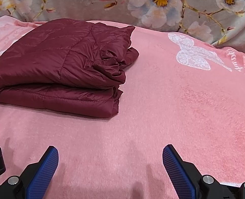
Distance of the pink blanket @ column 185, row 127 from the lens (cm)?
19.9 cm
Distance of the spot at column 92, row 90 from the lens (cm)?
19.7 cm
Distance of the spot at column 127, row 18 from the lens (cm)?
57.3 cm
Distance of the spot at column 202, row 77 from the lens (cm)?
33.9 cm
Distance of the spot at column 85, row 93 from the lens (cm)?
19.2 cm
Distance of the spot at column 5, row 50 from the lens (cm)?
40.3 cm
